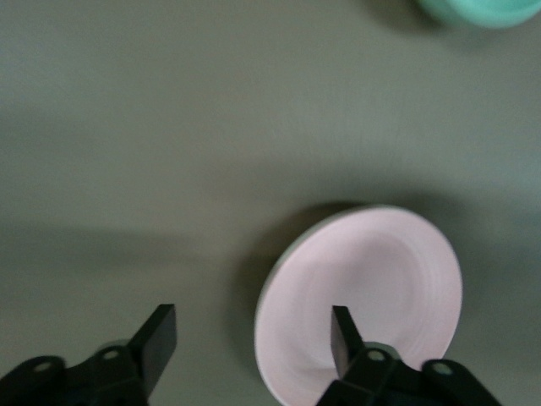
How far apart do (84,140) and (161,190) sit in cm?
5.8

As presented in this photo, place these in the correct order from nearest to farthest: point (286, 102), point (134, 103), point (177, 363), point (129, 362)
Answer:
1. point (129, 362)
2. point (134, 103)
3. point (286, 102)
4. point (177, 363)

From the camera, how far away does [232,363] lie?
0.28 meters

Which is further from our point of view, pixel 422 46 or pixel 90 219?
pixel 422 46

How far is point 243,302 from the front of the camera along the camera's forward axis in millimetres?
272

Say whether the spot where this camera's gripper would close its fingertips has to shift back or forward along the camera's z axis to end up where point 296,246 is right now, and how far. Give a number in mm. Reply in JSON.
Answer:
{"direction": "forward", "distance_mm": 76}

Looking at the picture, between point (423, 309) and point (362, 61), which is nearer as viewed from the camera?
point (362, 61)

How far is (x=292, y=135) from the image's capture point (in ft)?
0.82

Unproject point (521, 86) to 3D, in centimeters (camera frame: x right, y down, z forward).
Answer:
(22.2, -10.7, 29.1)

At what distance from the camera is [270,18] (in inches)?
8.97

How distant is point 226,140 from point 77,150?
100mm

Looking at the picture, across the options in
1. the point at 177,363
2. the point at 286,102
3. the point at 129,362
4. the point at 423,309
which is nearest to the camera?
the point at 129,362

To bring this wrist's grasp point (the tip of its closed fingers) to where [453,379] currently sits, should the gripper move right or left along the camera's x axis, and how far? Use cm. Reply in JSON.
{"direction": "right", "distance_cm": 6.4}

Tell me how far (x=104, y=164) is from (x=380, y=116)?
0.21 meters

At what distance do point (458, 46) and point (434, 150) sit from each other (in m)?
0.09

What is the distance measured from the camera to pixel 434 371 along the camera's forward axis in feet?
0.33

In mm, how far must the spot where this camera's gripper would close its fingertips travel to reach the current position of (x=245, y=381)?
156

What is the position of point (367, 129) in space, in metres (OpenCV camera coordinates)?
(0.076, -0.062, 0.265)

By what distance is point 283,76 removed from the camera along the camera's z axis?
24.0 cm

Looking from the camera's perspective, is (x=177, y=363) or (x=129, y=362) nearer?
(x=129, y=362)

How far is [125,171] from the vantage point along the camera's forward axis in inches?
8.95

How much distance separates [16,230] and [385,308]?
290 millimetres

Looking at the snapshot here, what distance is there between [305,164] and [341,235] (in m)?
0.06

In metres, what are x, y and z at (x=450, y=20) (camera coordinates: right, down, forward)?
(0.132, -0.138, 0.242)

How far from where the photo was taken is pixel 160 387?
0.887ft

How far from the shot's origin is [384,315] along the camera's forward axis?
0.29 metres

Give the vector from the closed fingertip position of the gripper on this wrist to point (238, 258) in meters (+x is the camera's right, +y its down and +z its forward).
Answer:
(-0.017, -0.021, 0.098)
